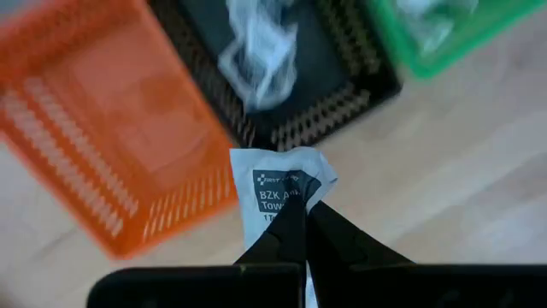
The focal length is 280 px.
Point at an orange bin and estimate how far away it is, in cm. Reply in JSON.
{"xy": [113, 131], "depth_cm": 21.7}
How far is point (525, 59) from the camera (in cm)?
23.7
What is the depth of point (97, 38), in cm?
19.0
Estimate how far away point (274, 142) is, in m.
0.208
